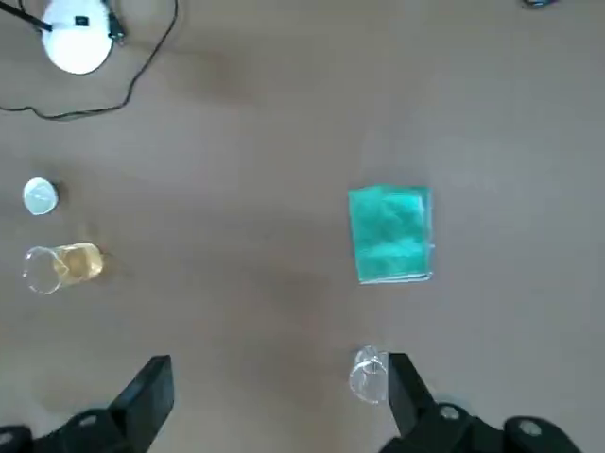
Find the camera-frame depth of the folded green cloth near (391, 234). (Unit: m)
0.547 m
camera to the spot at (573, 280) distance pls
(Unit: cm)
51.4 cm
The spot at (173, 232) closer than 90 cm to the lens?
yes
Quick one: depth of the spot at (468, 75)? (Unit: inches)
20.5 in
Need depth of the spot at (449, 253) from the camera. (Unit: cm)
54.6 cm
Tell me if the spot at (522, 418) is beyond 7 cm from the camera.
yes
